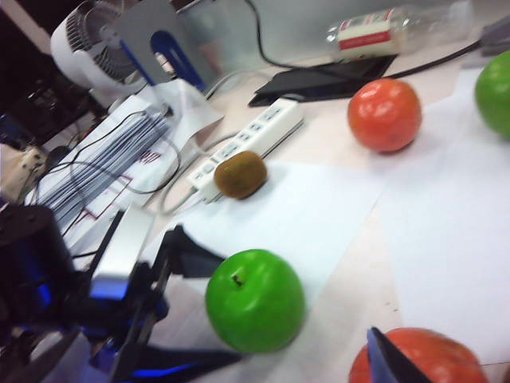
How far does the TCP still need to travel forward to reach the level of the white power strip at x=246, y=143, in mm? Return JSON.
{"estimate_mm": 423}
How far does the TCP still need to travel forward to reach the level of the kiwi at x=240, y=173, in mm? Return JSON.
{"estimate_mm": 343}
